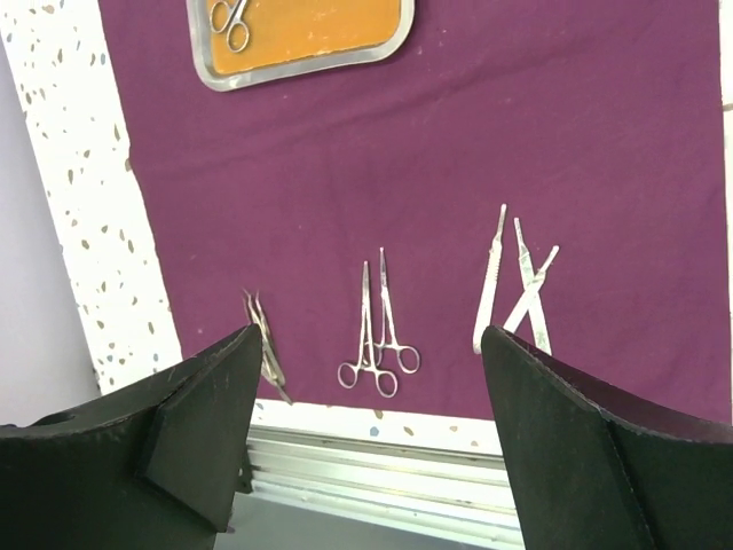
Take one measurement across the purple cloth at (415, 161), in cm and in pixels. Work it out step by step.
Actual size ≈ 35.5 cm
Edges: (415, 24), (415, 410)
Size in the image = 410 - 24 = 386 px
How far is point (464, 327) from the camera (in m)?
0.413
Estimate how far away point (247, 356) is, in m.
0.132
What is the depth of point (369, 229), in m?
0.437
